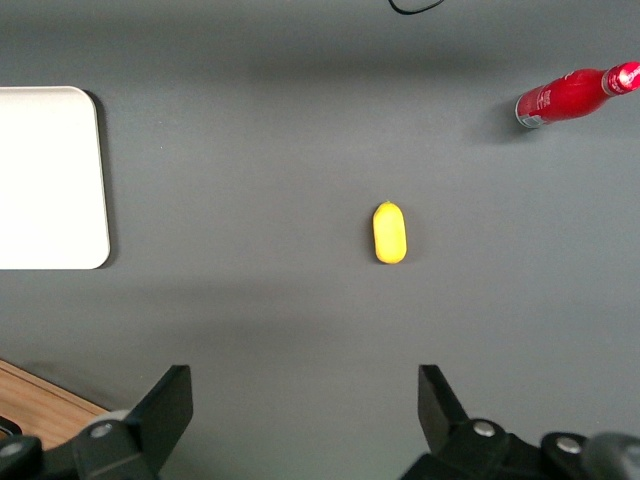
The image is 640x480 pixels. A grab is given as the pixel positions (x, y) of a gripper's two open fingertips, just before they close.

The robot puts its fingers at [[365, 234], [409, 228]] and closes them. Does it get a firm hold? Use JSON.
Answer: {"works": true}

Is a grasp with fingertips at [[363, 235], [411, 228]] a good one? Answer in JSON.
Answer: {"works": true}

